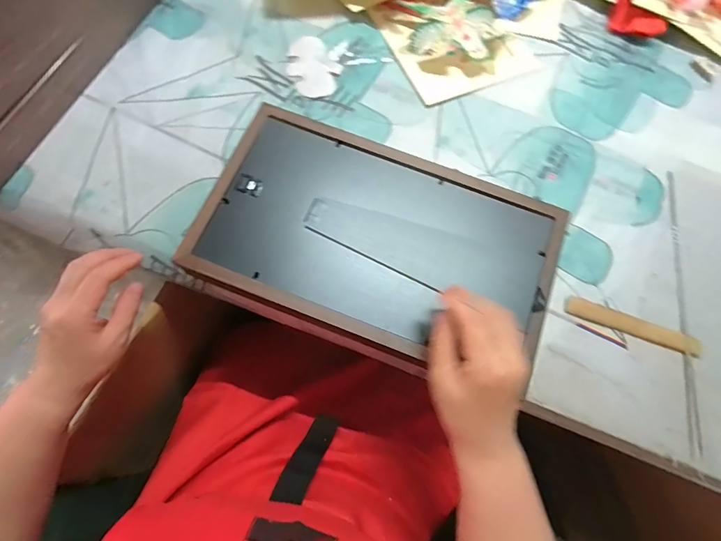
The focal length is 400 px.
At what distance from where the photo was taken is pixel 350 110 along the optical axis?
0.496 metres

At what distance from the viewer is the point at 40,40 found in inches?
16.63

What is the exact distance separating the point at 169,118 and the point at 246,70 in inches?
4.49

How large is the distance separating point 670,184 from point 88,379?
26.04 inches

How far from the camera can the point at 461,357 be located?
0.302 m

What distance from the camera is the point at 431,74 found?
514 mm

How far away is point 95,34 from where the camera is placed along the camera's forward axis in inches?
19.03

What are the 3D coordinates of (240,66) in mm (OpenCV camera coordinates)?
(-153, -262, 508)

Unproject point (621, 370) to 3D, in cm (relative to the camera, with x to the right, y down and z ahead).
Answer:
(26.9, 10.3, 40.8)

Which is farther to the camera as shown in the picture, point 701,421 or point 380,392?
point 380,392

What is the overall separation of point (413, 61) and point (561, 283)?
33.7 centimetres

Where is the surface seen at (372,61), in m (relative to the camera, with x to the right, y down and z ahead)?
(0.015, -0.273, 0.517)

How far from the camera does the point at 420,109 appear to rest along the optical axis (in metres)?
0.496

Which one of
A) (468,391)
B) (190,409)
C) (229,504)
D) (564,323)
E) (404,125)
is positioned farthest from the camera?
(190,409)

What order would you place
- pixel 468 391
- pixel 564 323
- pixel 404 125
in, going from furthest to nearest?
pixel 404 125 → pixel 564 323 → pixel 468 391

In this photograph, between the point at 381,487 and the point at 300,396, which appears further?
the point at 300,396

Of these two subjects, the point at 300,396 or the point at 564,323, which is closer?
the point at 564,323

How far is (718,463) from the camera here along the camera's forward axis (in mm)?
376

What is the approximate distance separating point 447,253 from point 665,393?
26.4 cm

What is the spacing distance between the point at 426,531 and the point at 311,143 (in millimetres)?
433

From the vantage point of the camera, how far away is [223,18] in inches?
20.89

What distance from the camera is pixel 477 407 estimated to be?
0.294m

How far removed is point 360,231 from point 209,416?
1.060ft
